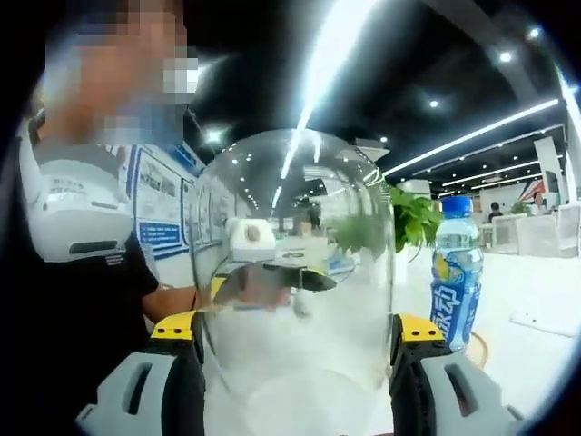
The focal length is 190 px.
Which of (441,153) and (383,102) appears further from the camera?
(441,153)

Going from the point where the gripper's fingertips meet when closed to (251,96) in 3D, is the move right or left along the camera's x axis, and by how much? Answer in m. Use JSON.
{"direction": "left", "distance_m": 0.697}

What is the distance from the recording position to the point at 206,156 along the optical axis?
370.2 centimetres

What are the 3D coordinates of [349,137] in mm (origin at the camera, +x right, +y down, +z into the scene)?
(1000, -1708, 3430)

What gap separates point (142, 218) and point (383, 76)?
334.4 centimetres

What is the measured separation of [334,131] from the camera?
3260 millimetres

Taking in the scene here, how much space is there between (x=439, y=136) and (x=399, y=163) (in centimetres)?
146.0

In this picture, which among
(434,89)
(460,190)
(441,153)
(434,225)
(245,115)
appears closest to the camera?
(434,225)

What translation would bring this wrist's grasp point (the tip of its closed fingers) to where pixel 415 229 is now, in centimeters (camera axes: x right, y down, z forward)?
(28.3, -4.2, 29.3)

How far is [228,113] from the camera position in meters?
2.609

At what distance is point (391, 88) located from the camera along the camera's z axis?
197.2cm

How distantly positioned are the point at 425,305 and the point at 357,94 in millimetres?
2850

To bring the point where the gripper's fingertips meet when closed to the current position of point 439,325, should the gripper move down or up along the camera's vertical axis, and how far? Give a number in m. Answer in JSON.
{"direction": "down", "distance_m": 0.062}

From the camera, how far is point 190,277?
8.588 feet

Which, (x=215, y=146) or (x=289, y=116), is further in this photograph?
(x=215, y=146)

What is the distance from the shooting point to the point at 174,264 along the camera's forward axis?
2.185 meters

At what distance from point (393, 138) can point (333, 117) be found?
4.563 ft

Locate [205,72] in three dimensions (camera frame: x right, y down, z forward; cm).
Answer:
(-116.9, -191.7, 163.6)

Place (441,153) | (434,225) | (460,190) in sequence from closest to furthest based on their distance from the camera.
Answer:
(434,225) → (441,153) → (460,190)

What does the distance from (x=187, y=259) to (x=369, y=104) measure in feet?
12.314

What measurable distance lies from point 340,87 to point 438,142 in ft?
8.370

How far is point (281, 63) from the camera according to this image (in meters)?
1.696

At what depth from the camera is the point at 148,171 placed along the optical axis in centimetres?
162.0

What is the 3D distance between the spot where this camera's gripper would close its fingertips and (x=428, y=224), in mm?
460

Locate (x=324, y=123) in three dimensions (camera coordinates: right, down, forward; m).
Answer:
(0.460, -1.778, 3.028)

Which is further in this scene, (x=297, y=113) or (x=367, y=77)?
(x=297, y=113)

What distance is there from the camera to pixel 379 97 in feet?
7.283
